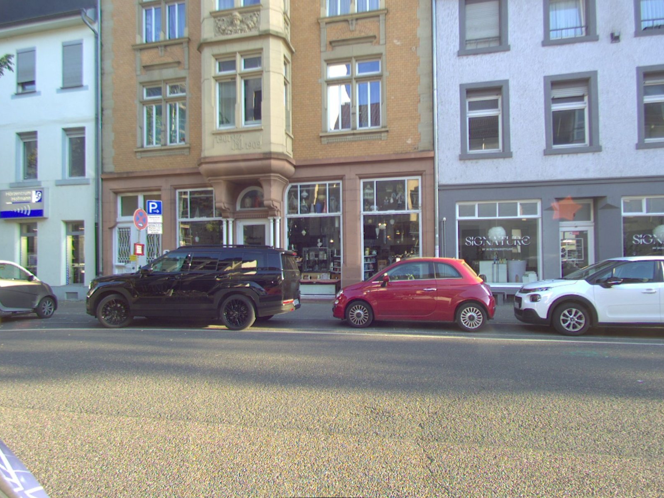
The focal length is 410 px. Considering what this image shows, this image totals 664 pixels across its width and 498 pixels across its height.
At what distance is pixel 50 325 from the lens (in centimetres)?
958

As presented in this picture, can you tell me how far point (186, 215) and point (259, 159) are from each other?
3774 mm

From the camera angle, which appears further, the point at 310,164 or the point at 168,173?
the point at 168,173

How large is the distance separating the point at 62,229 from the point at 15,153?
12.1 ft

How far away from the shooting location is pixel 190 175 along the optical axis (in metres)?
14.3

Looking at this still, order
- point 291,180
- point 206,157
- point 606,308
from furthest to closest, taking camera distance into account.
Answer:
point 291,180 → point 206,157 → point 606,308

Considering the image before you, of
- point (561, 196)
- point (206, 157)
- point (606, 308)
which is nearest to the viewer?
point (606, 308)

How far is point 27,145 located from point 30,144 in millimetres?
266

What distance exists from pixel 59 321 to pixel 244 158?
6471 mm

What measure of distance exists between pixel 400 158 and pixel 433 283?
5347mm

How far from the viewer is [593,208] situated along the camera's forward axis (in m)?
12.1

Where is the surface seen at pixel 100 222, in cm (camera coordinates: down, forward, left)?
(-93, 1497, 841)

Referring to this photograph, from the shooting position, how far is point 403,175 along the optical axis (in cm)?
1285

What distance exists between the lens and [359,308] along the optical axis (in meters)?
8.77

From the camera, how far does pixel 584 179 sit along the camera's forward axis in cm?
1163

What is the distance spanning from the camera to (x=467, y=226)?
17.4m

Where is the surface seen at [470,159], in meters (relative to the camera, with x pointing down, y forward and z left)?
(-2.58, 12.33, -4.12)

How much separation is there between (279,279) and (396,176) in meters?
6.17

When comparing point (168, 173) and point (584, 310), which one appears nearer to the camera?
point (584, 310)

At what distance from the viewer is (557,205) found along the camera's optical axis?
38.9 ft

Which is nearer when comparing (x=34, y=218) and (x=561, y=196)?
(x=561, y=196)

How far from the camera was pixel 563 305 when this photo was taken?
786cm

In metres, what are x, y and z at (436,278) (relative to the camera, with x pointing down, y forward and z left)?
(0.59, 8.60, -2.17)
